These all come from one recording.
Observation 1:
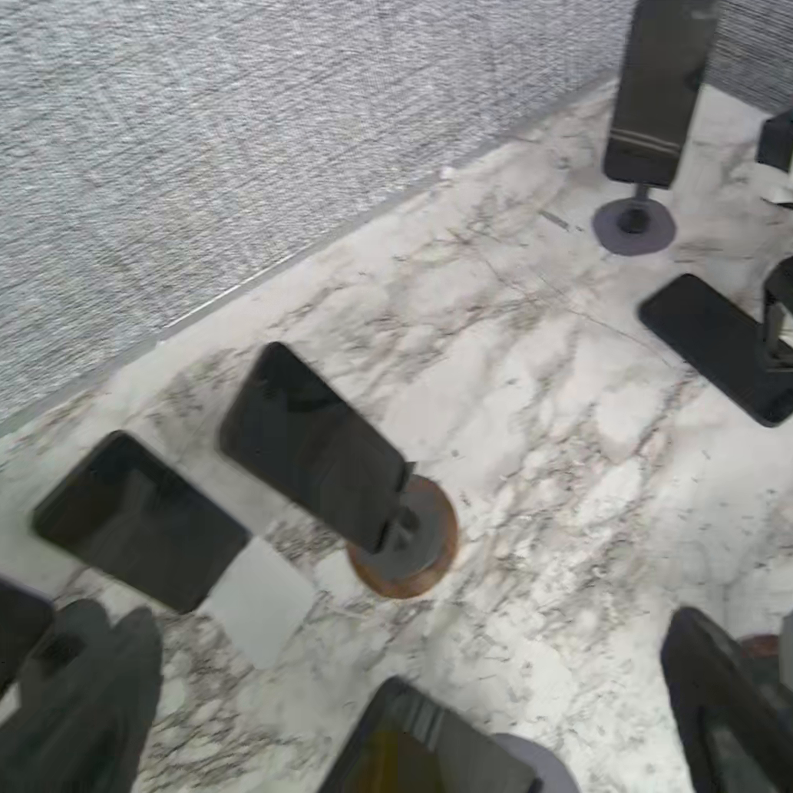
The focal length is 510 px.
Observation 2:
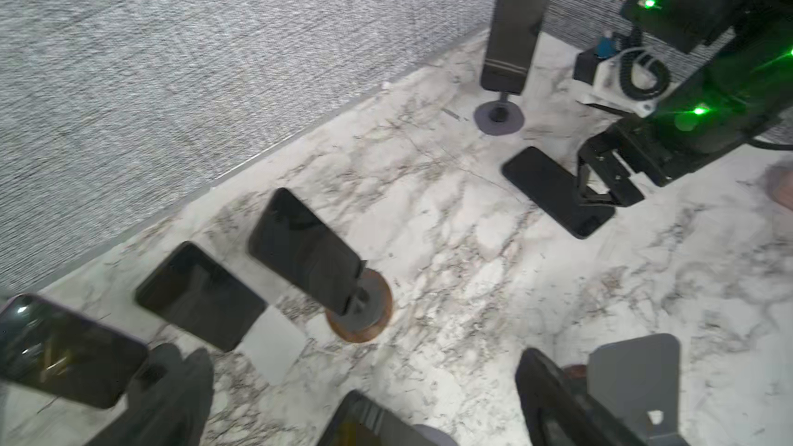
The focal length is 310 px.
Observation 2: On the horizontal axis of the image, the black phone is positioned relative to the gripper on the left.
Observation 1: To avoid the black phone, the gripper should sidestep right.
